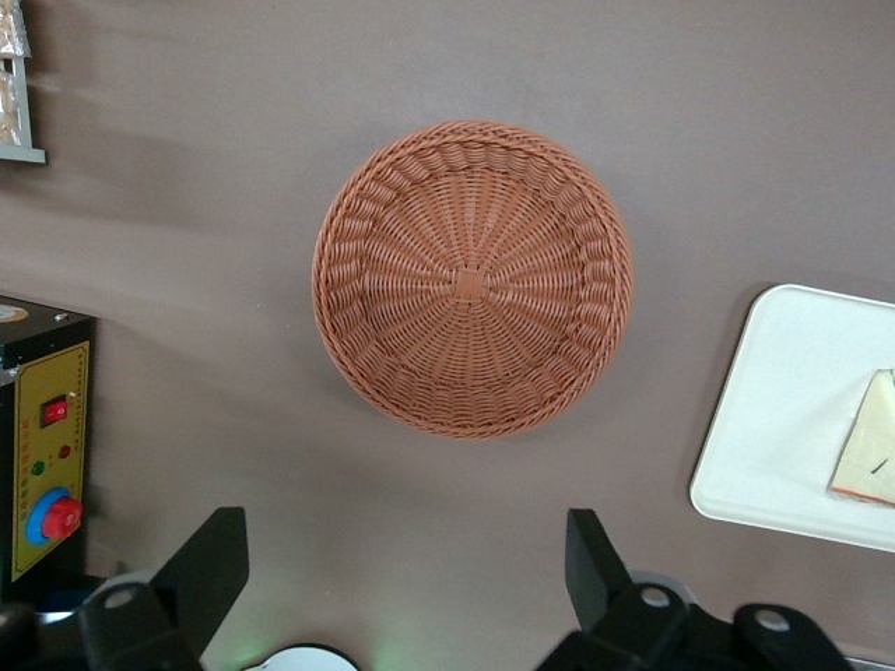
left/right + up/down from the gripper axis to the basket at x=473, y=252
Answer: right by 36 mm / up by 78 mm
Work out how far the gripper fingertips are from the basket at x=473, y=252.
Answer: 392 mm
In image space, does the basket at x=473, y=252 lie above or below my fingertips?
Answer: above
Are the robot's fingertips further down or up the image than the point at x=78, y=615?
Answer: up
